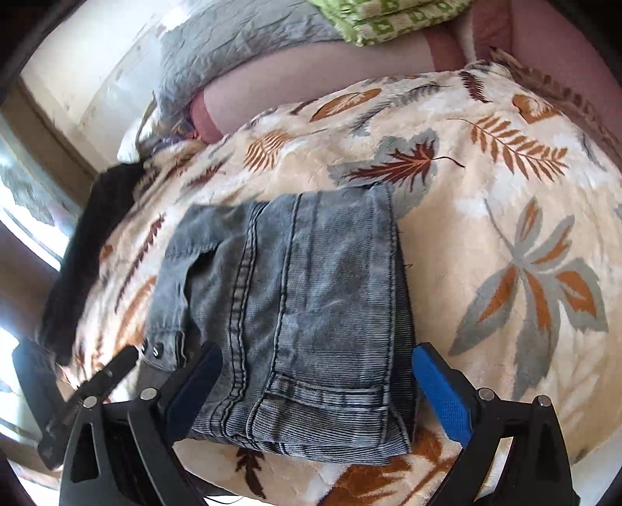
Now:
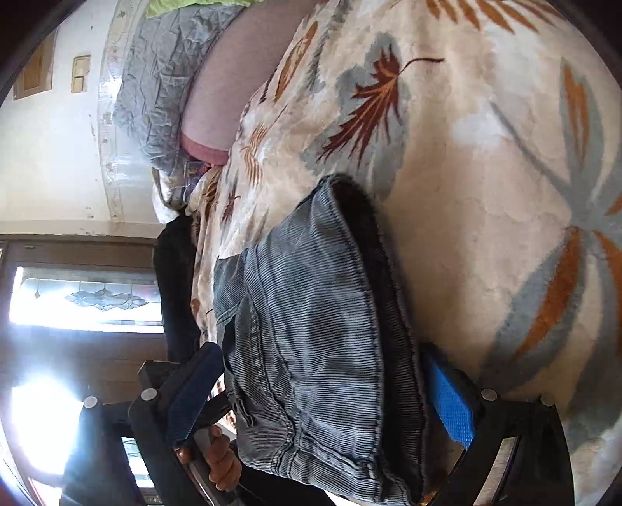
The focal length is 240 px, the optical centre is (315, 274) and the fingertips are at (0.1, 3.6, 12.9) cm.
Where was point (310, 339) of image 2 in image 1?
[333, 274]
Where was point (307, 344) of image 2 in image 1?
[329, 278]
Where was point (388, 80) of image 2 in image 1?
[422, 159]
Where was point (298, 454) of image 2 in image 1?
[266, 400]
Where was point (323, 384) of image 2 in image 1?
[331, 318]
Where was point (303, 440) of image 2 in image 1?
[280, 381]
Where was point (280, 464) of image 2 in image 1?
[230, 416]
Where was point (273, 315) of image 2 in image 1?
[294, 249]
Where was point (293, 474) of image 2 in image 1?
[258, 424]
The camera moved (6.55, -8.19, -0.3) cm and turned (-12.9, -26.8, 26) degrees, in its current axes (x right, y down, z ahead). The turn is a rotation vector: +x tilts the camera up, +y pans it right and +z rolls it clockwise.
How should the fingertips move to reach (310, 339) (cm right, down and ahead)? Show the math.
In image 1: (333, 274)
Lens distortion: small
Corrected for the turn = (333, 274) rotated by (12.9, 26.8, -26) degrees = (442, 177)
Parallax in y = 177 - 339 = -162 px
Pixels from centre = 177 - 274 = -97 px
Depth = (focal length × move down - pixels from centre × move ahead) / parallax = (240 × (-8.19) - (-97) × (-0.3)) / (-162) = (-1965.6 - 29.1) / (-162) = -1994.7 / (-162) = 12.3 cm
Right of the camera = (x - centre x) × depth / focal length = (310 - 315) × 12.3 / 240 = -0.3 cm
Down from the camera = (y - centre y) × depth / focal length = (339 - 274) × 12.3 / 240 = 3.3 cm
Offset = (right, down, depth) - fingertips = (-0.3, 3.3, 12.3) - (0.1, 3.6, 12.9) = (-0.4, -0.3, -0.6) cm
If I closed now, would that point be between the fingertips? yes
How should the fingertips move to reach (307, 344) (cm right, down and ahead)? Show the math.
In image 1: (329, 278)
Lens distortion: small
Corrected for the turn = (329, 278) rotated by (12.9, 26.8, -26) degrees = (439, 184)
Parallax in y = 184 - 344 = -160 px
Pixels from centre = 184 - 274 = -90 px
Depth = (focal length × move down - pixels from centre × move ahead) / parallax = (240 × (-8.19) - (-90) × (-0.3)) / (-160) = (-1965.6 - 27) / (-160) = -1992.6 / (-160) = 12.5 cm
Right of the camera = (x - centre x) × depth / focal length = (307 - 315) × 12.5 / 240 = -0.4 cm
Down from the camera = (y - centre y) × depth / focal length = (344 - 274) × 12.5 / 240 = 3.6 cm
Offset = (right, down, depth) - fingertips = (-0.4, 3.6, 12.5) - (0.1, 3.6, 12.9) = (-0.5, 0.0, -0.4) cm
If I closed now, would that point be between the fingertips? yes
